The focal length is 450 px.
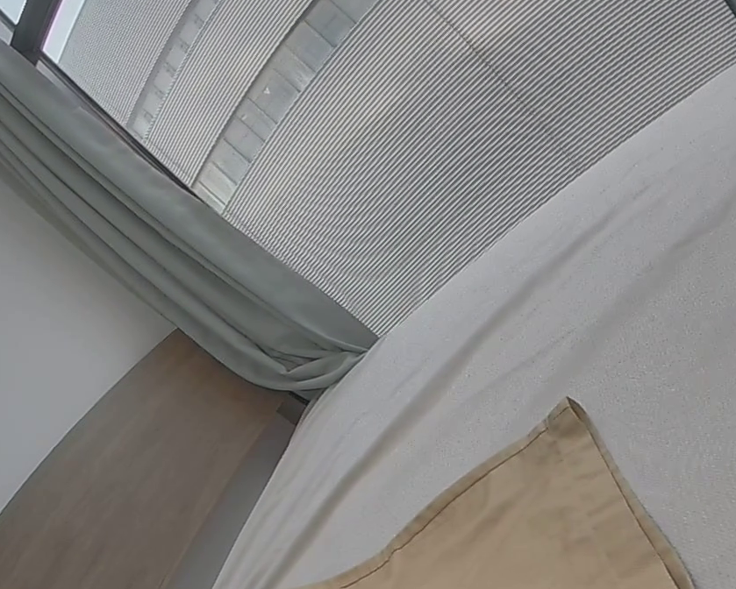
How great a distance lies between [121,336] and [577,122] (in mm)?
1328

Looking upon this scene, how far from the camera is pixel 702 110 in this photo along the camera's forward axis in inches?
23.12

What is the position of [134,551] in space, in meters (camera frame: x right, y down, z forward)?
(-0.556, 0.512, 0.908)

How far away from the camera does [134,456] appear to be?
1.07 m

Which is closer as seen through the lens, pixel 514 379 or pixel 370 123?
pixel 514 379

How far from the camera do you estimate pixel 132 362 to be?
1296 millimetres

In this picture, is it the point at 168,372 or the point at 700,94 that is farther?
the point at 168,372

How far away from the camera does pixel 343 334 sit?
1350mm

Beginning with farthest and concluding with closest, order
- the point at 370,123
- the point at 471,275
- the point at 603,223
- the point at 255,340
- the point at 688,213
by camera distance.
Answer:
the point at 255,340
the point at 370,123
the point at 471,275
the point at 603,223
the point at 688,213

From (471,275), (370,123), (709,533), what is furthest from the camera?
(370,123)

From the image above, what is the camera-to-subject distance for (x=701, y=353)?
0.697ft

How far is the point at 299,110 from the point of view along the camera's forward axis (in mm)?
1252

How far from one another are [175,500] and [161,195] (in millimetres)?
779

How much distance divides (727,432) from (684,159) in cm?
45.5

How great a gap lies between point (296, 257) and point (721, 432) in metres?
1.30

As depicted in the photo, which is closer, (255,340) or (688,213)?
(688,213)

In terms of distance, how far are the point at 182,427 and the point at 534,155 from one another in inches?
43.77

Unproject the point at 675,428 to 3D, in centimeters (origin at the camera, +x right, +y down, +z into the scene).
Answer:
(15.3, 6.2, 18.8)

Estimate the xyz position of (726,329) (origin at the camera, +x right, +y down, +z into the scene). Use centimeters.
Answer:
(20.1, 0.8, 20.9)

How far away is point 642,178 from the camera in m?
0.54

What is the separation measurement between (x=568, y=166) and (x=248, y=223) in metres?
0.89

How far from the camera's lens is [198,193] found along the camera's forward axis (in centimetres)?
141.1

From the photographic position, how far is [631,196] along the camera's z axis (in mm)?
527
